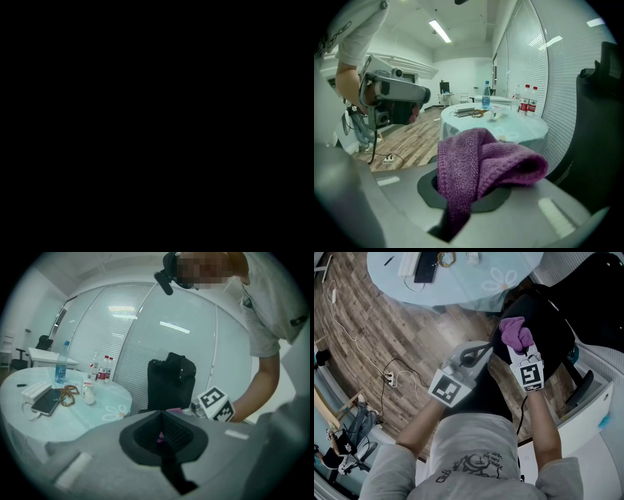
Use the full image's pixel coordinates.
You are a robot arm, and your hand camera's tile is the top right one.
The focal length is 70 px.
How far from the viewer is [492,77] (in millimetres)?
3052

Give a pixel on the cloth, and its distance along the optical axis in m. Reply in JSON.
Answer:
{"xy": [484, 159], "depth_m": 0.075}

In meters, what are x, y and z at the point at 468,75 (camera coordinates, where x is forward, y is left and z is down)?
(3.192, -0.015, -2.243)

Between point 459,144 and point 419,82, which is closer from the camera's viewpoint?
point 459,144

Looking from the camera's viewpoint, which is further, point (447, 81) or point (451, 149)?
point (447, 81)

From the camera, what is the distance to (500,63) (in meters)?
1.732

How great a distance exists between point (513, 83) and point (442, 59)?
3839mm

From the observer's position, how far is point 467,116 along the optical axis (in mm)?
433

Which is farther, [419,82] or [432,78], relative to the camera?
[432,78]

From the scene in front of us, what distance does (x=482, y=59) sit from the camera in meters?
2.780

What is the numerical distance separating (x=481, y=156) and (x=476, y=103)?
32.37 inches

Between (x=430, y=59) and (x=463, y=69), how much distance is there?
75.29 inches

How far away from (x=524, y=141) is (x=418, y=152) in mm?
1425

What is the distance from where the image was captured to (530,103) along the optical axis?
1.487 feet

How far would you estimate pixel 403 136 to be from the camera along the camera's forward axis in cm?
142.3

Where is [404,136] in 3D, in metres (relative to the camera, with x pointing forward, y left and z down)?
(1.415, 1.514, 0.354)

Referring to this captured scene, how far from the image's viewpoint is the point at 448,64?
3.078 m

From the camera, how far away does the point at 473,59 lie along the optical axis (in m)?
2.837
